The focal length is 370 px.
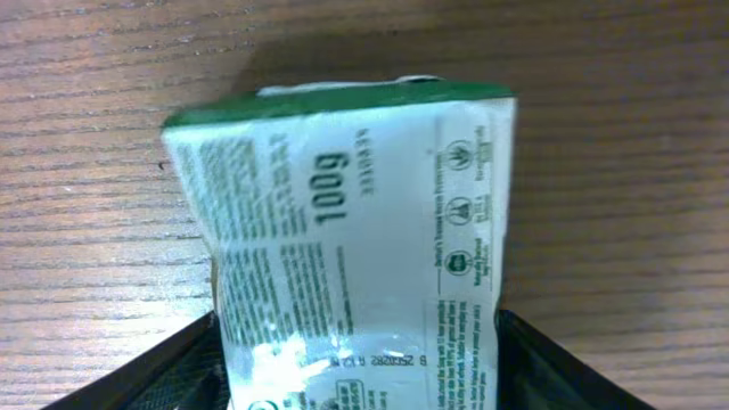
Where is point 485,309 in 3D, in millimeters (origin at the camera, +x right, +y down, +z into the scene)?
(23, 20, 68)

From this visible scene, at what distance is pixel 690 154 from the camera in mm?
84

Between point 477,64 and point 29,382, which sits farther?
point 29,382

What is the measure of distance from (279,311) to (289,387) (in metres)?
0.016

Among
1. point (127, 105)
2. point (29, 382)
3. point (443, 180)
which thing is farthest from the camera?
point (29, 382)

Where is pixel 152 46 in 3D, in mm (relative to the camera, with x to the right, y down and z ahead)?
(-45, -34, 79)

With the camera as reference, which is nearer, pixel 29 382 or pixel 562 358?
pixel 562 358

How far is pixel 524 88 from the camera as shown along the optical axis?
0.081 m

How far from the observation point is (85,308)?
9.7 centimetres

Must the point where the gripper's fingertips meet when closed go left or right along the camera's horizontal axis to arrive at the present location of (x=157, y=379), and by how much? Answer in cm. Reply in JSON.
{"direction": "left", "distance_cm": 3.7}

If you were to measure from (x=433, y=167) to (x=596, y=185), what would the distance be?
0.166ft

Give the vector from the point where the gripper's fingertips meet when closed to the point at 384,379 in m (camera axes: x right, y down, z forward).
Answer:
(0.005, -0.001, -0.024)

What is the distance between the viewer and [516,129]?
8.3cm

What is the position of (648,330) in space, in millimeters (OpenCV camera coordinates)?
(77, 34, 98)

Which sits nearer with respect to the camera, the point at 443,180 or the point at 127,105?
the point at 443,180

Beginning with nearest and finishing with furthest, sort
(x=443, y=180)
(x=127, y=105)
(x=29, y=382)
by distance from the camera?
1. (x=443, y=180)
2. (x=127, y=105)
3. (x=29, y=382)

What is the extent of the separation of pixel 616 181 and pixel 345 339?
72mm

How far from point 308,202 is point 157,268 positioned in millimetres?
56

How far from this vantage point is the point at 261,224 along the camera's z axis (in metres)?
0.064

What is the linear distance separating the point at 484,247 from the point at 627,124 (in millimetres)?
49

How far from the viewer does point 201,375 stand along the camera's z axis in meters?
0.082

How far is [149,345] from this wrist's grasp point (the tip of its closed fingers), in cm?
5.8

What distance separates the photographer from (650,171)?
86 mm

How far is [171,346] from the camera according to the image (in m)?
0.077

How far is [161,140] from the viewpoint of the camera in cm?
8.5
